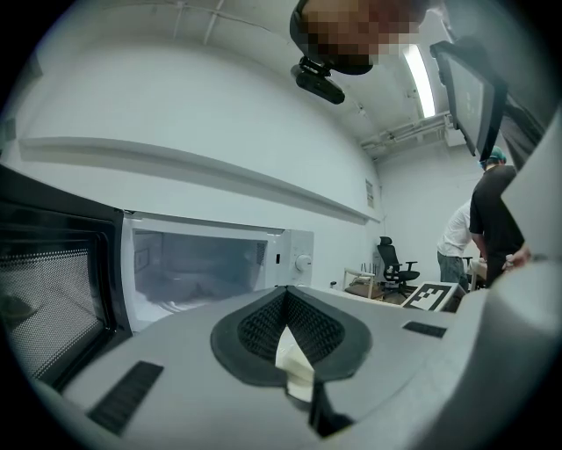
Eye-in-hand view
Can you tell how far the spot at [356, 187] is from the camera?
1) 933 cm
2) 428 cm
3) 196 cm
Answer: 3) 196 cm
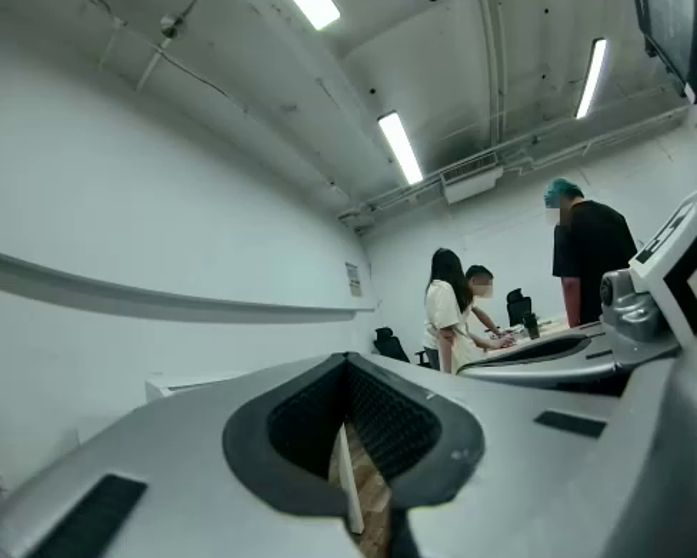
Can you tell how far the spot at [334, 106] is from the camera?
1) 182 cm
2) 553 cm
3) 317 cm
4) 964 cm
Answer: 1) 182 cm
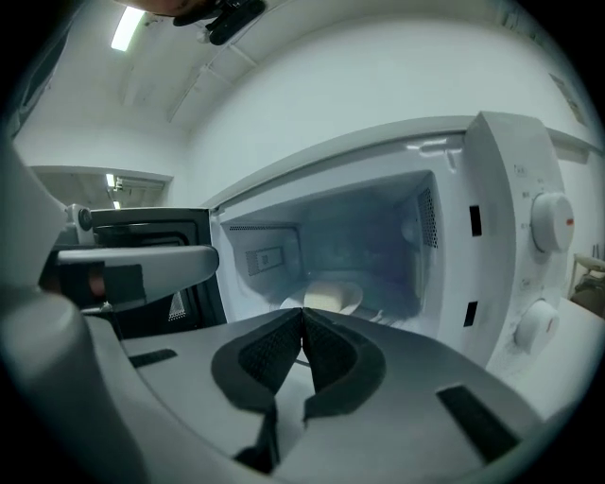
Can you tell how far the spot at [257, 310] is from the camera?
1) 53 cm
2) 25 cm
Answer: 2) 25 cm
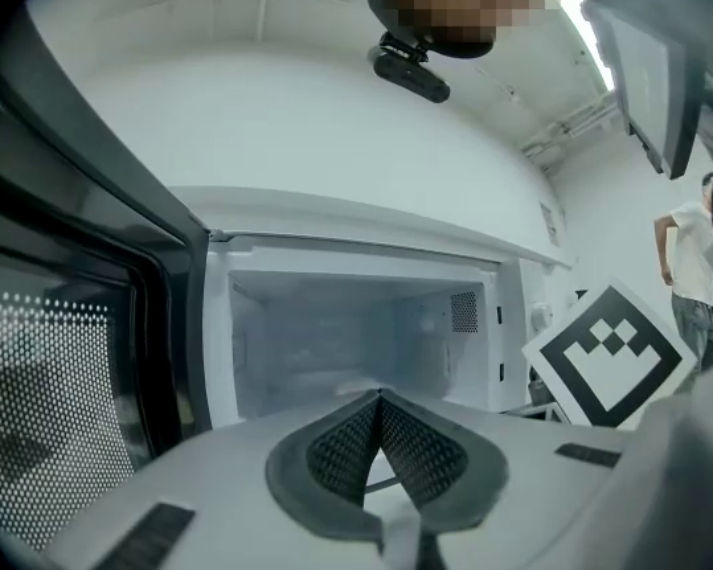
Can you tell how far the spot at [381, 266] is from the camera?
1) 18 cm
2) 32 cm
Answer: 1) 18 cm
